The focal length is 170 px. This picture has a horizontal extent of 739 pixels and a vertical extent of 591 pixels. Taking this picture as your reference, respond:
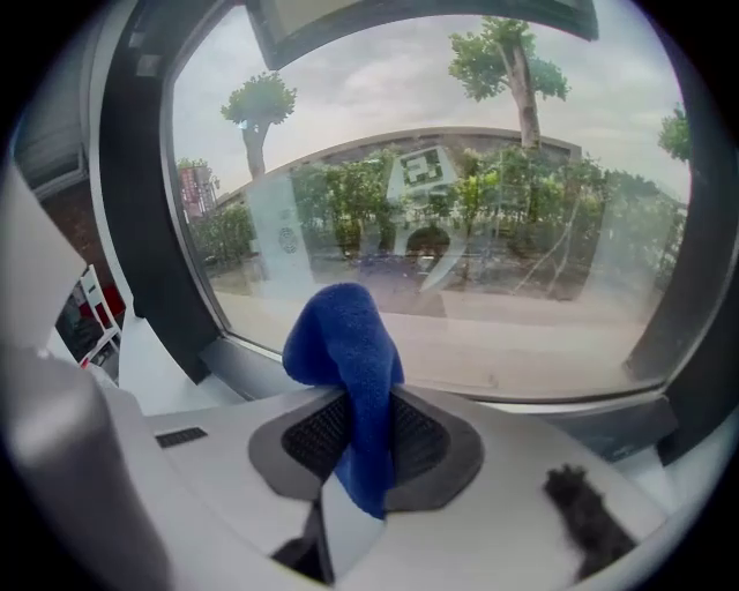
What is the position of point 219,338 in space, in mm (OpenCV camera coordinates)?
(-343, 96, 314)

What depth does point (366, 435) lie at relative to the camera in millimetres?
81

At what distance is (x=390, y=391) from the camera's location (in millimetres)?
87

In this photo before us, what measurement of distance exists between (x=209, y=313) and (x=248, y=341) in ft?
0.35

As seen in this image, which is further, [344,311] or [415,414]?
[344,311]

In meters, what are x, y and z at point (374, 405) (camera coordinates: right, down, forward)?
(0.001, 0.058, 0.083)

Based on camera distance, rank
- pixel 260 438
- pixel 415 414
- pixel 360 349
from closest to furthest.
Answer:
pixel 260 438, pixel 415 414, pixel 360 349

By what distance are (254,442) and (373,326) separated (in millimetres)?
78

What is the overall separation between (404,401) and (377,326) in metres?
0.04

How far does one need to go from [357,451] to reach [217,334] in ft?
1.34

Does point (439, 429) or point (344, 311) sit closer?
point (439, 429)

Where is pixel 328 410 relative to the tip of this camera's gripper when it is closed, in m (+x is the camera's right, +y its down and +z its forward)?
(-0.014, 0.003, -0.032)

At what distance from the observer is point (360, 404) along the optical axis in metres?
0.08

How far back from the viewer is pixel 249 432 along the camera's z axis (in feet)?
0.15

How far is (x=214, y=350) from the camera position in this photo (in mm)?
293

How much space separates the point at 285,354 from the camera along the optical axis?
11.1cm

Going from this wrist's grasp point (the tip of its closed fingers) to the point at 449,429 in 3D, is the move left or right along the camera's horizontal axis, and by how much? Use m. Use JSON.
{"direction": "right", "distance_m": 0.035}

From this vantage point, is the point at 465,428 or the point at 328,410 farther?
the point at 328,410

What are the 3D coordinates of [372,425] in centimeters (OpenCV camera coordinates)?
(0.0, 7.0, 8.1)

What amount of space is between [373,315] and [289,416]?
68mm

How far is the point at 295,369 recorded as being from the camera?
0.353ft

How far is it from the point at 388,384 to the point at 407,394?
0.01 meters

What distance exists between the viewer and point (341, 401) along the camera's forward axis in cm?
8.3

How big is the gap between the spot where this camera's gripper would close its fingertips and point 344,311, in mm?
45

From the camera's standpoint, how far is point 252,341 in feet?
1.04

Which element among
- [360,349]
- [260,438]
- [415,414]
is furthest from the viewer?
[360,349]
